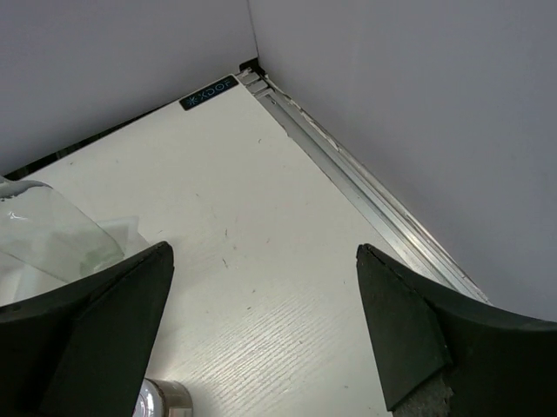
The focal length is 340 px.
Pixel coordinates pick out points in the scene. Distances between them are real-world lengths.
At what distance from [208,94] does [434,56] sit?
0.409 metres

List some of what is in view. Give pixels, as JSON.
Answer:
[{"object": "glass bottle", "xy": [52, 234]}]

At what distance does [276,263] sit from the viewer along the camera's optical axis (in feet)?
1.441

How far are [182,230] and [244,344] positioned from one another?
181 mm

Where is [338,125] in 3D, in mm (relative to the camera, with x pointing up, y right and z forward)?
(141, 95, 545)

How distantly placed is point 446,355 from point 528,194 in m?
0.311

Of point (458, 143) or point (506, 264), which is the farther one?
point (506, 264)

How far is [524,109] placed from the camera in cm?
27.0

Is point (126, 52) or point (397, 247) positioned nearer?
point (397, 247)

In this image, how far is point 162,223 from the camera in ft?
1.602

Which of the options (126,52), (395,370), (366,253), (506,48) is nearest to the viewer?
(395,370)

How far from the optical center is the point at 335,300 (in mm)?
408

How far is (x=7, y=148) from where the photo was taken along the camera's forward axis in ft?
1.826

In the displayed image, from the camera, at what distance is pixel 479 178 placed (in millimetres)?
350

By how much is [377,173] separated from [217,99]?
1.005 feet

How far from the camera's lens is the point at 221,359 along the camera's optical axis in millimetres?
389

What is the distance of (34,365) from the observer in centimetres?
6.7

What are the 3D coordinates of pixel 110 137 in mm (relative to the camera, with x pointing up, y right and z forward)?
(132, -290, 585)
